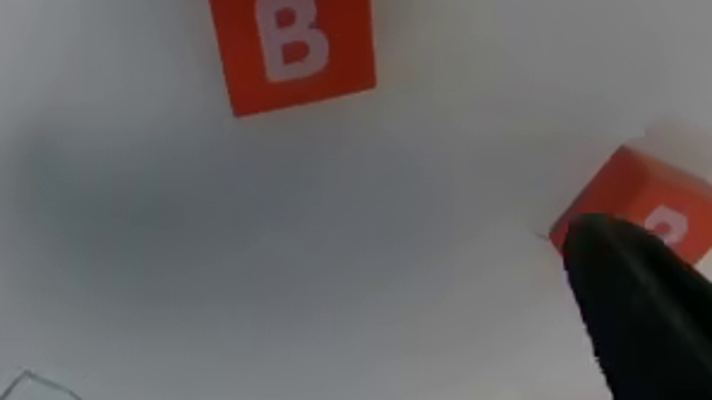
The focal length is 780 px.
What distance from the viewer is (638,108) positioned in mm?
200

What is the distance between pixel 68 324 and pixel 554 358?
144 mm

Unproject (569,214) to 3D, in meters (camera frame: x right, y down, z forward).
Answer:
(0.053, 0.004, 0.211)

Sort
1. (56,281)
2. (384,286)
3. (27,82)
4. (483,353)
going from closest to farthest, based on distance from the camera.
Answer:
1. (27,82)
2. (56,281)
3. (384,286)
4. (483,353)

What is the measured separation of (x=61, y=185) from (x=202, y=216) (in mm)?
35

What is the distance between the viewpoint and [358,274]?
20.9cm

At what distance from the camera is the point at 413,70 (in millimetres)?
180

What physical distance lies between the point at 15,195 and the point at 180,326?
59 mm

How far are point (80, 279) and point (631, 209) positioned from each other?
135mm

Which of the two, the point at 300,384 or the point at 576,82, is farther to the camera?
the point at 300,384

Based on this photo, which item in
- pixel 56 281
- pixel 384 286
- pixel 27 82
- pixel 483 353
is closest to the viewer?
pixel 27 82

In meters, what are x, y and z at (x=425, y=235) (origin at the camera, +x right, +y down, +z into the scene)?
(0.017, 0.010, 0.207)

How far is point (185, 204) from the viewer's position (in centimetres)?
18.4

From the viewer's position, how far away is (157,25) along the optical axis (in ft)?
0.524

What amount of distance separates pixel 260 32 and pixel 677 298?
84 millimetres

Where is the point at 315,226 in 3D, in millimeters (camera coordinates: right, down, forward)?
(-11, 7, 197)

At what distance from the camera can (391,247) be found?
0.207 metres

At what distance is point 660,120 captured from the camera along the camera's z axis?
8.02 inches

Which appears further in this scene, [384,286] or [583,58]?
[384,286]

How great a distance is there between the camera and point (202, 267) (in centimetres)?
19.5

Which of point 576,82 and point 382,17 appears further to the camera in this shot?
point 576,82

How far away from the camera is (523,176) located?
0.668 feet

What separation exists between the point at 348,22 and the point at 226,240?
0.221 ft
